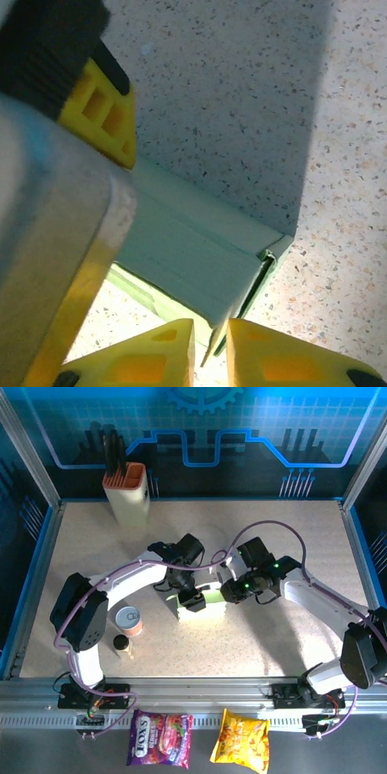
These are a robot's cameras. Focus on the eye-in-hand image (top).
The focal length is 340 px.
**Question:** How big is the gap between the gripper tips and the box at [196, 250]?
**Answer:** 3.5 centimeters away.

